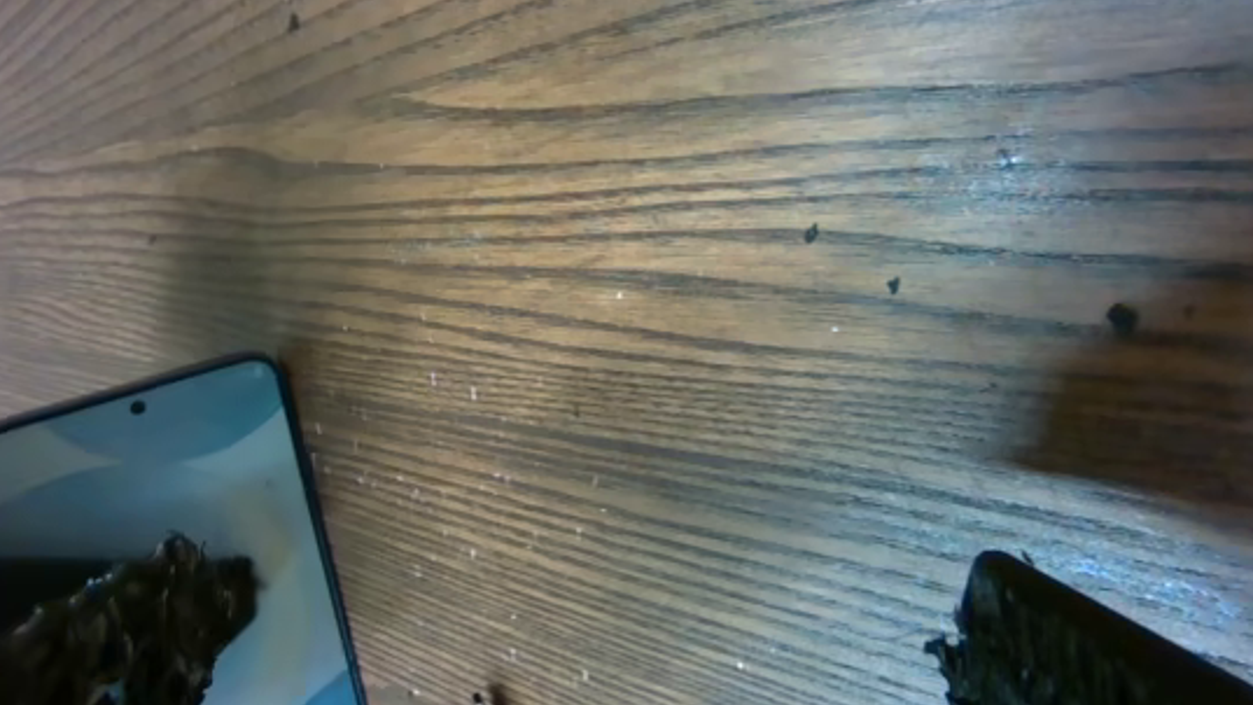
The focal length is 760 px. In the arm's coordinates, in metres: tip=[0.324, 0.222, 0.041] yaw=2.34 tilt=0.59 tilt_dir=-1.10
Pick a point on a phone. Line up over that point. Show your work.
Phone: at (162, 456)
Spot straight below the gripper: (751, 441)
Error right in the picture ≈ -0.134 m
Error up in the picture ≈ -0.025 m
Picture right, in the arm's axes = (cos(yaw), sin(yaw)) = (cos(2.34), sin(2.34)) = (-0.696, 0.718)
Picture up, in the arm's axes = (-sin(yaw), cos(yaw)) = (-0.718, -0.696)
Move = error right × picture right + error up × picture up = -0.134 × (-0.696, 0.718) + (-0.025) × (-0.718, -0.696) = (0.111, -0.079) m
Target = tip + move = (0.324, 0.222) + (0.111, -0.079) = (0.435, 0.143) m
Length of the move = √(0.111² + (-0.079)²) = 0.136 m
Lined up before the move (within 0.02 m)? 0.136 ≥ 0.02, so no
